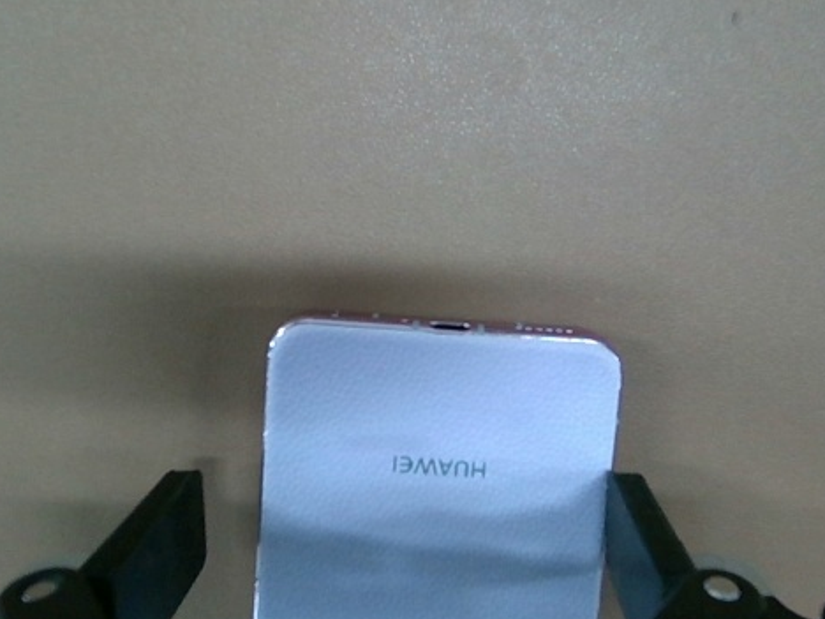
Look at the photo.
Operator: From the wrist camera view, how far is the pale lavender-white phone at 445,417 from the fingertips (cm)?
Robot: The pale lavender-white phone at 445,417 is 3 cm away.
